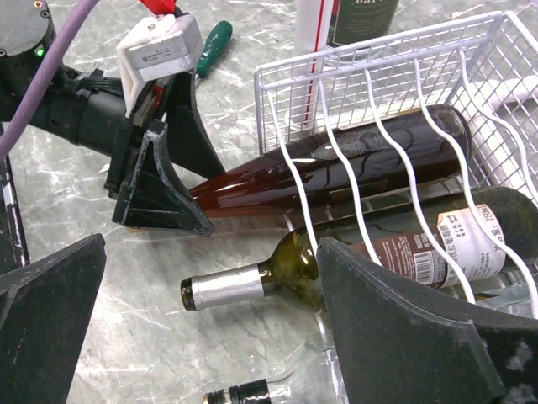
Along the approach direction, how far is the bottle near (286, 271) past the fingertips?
About 7 centimetres
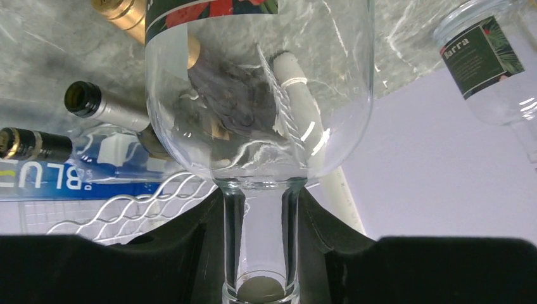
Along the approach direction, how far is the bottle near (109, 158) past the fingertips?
About 15 centimetres
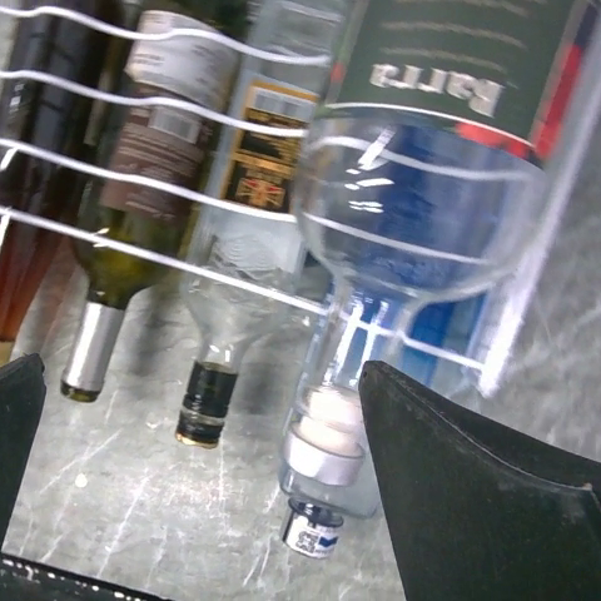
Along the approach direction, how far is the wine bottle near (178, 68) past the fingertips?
About 24 centimetres
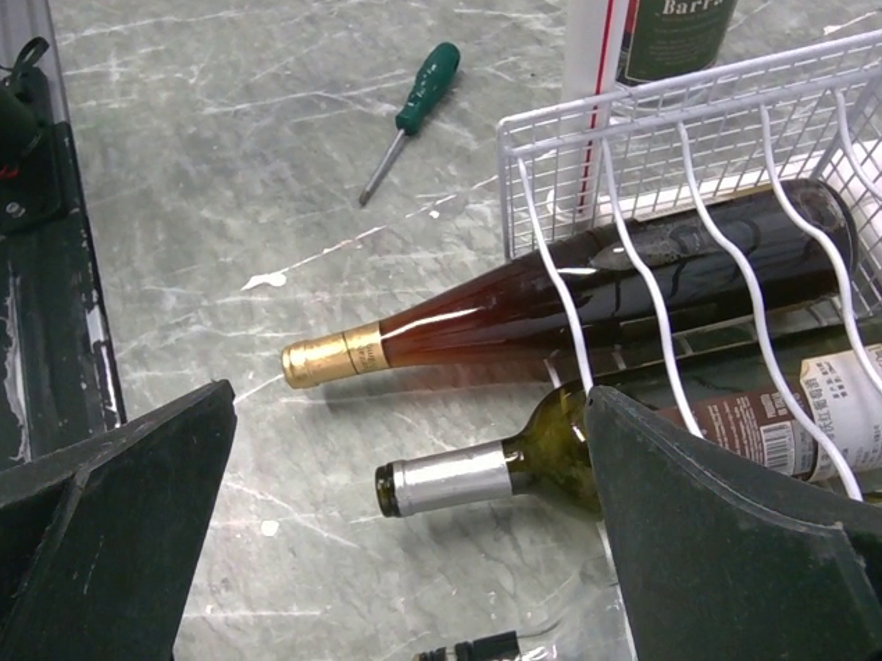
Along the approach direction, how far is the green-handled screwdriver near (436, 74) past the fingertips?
About 38 centimetres
